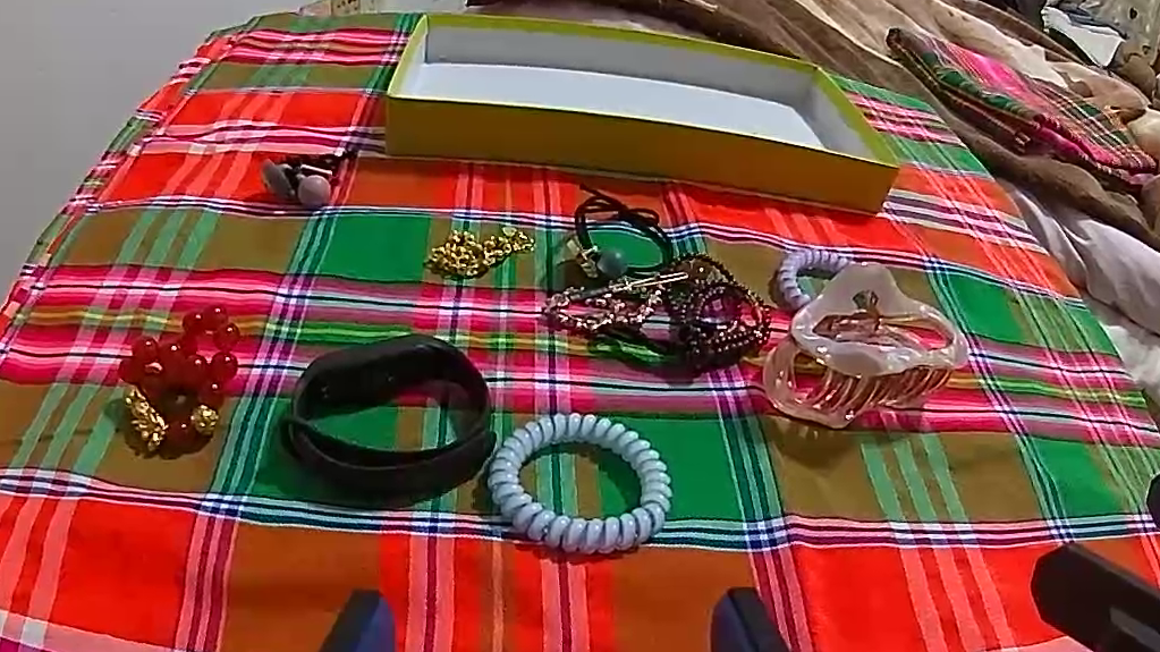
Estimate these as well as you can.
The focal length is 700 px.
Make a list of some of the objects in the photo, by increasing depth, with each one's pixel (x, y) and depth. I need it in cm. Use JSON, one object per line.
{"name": "light blue coil hair tie", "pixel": [527, 517], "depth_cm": 19.6}
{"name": "red beaded bracelet", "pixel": [175, 392], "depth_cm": 20.9}
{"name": "pink hair claw clip", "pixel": [861, 345], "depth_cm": 21.8}
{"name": "black wristband", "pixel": [366, 375], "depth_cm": 22.1}
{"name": "black beaded hair tie", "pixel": [598, 263], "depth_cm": 27.6}
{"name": "gold chain bracelet", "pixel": [463, 254], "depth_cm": 27.9}
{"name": "light blue coil hair tie", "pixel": [790, 294], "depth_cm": 28.6}

